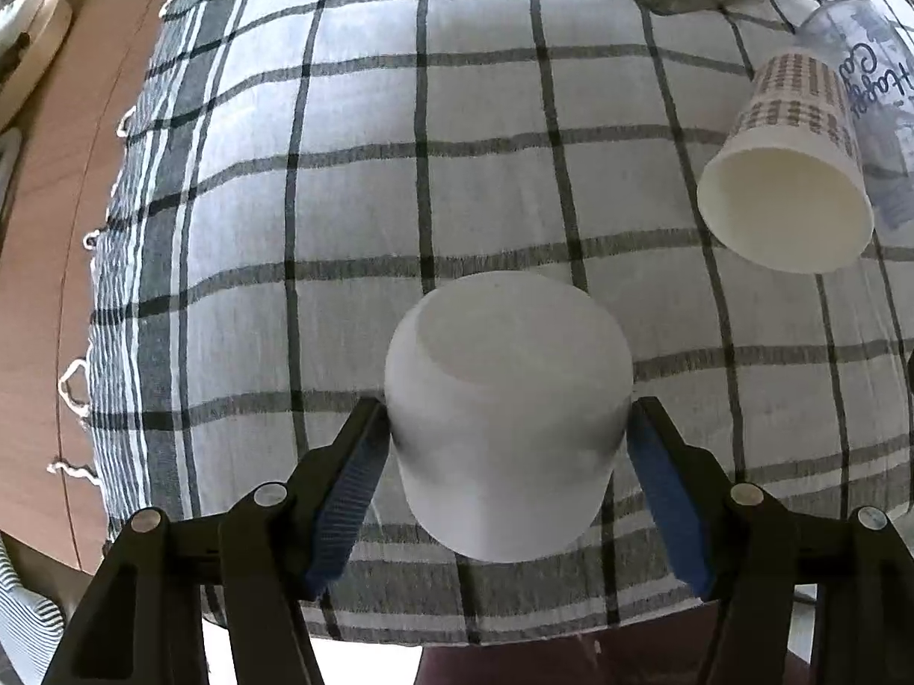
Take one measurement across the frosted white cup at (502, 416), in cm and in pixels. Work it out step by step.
Physical size ≈ 5.6 cm
Edge pixels: (390, 416), (626, 416)
Size in pixels = 626 − 390 = 236 px
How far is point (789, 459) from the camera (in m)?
0.165
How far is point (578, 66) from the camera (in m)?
0.206
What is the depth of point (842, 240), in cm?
14.3
